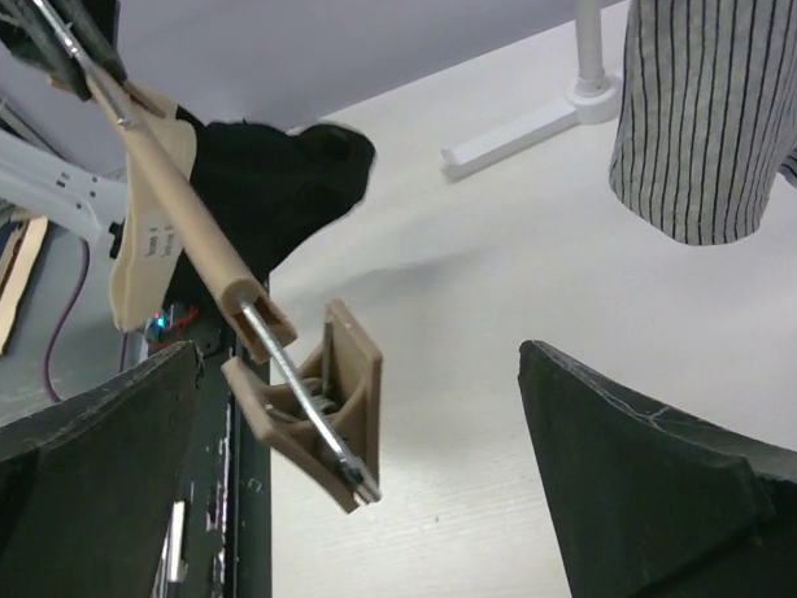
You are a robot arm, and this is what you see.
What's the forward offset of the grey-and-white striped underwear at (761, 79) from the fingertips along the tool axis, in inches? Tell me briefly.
The axial distance from the jaws to the grey-and-white striped underwear at (761, 79) is 5.2 in.
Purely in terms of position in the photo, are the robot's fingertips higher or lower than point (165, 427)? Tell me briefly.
In the photo, the robot's fingertips appear higher than point (165, 427).
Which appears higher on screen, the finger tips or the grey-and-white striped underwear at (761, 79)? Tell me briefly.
In the picture, the grey-and-white striped underwear at (761, 79) appears higher than the finger tips.
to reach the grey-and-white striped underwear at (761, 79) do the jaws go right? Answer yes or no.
Yes.
